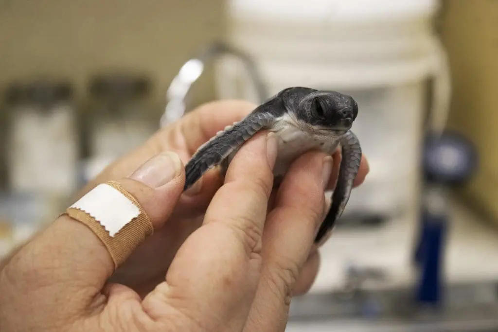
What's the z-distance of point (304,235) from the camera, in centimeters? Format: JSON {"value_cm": 47.3}
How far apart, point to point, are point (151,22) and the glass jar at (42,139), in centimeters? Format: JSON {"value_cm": 23.8}
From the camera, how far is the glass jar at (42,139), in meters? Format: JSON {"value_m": 0.969}
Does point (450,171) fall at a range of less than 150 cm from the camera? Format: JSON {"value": true}
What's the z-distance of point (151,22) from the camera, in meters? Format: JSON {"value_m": 1.071}
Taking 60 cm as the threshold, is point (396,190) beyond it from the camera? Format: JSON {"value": true}
